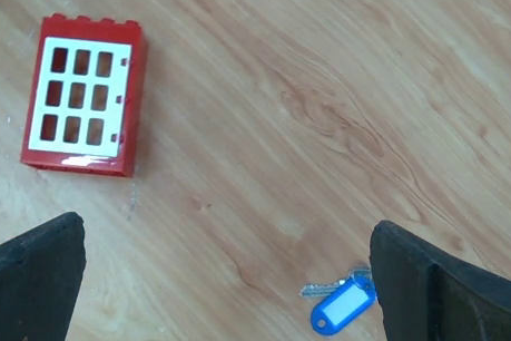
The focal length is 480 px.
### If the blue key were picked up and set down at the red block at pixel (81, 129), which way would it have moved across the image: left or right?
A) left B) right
A)

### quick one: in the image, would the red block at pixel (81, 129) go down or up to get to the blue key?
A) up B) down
B)

